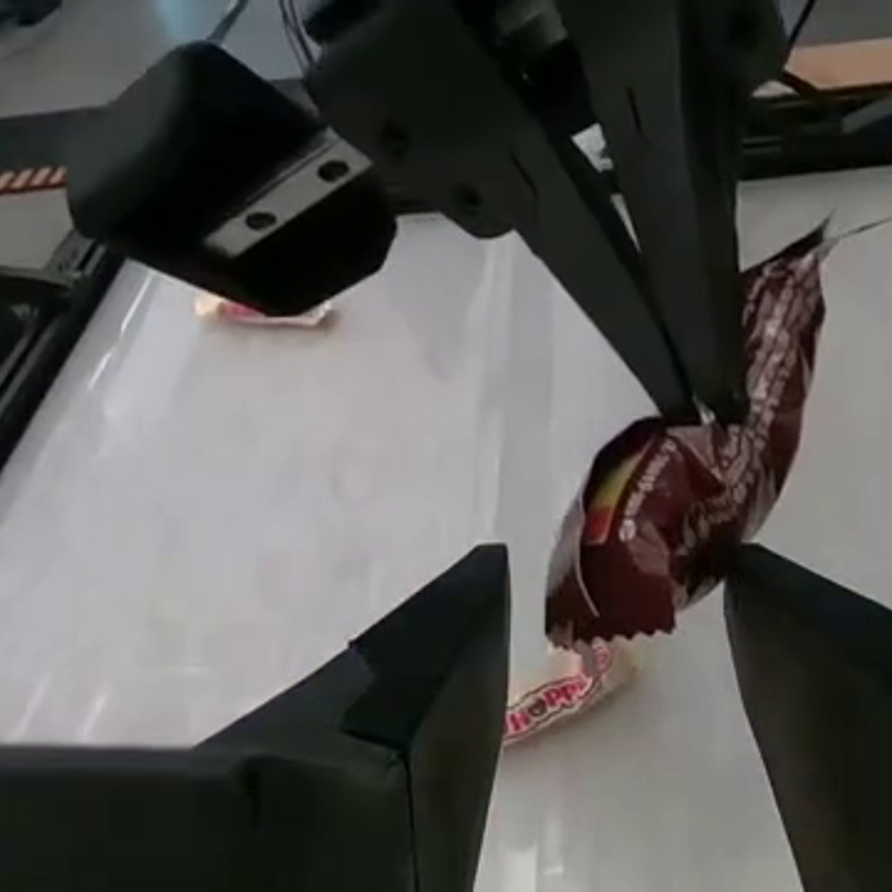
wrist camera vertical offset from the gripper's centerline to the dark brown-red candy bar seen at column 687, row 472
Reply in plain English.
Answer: In the gripper's frame, the dark brown-red candy bar seen at column 687, row 472 sits relative to its pointing line, up or down, at 0.007 metres up.
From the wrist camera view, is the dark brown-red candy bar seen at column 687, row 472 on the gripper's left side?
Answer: no
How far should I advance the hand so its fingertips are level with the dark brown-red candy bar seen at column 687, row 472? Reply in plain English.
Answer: The forward distance from the fingertips along the tool axis to the dark brown-red candy bar seen at column 687, row 472 is 0.029 metres.
